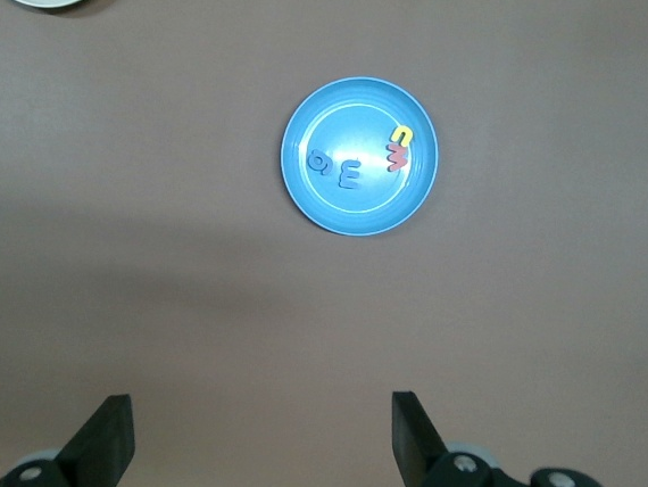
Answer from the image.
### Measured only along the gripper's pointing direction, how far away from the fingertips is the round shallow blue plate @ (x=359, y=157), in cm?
41.8 cm

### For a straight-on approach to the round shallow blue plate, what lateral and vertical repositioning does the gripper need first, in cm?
10.1 cm right; 11.6 cm up

